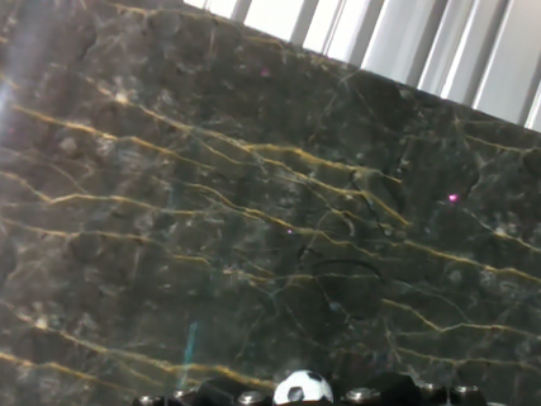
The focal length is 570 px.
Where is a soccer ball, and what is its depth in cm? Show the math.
Position in the image: (303, 387)
Opposite edges: (277, 388), (329, 385)
Span in the image = √((329 - 277)² + (388 - 385)²) = 52 px
Physical span ≈ 3.1 cm
Depth = focal length · physical span / span in the image = 570 · 3.1 / 52 = 34.0 cm
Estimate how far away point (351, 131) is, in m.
0.372
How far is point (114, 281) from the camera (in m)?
0.356
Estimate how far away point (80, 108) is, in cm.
35.5
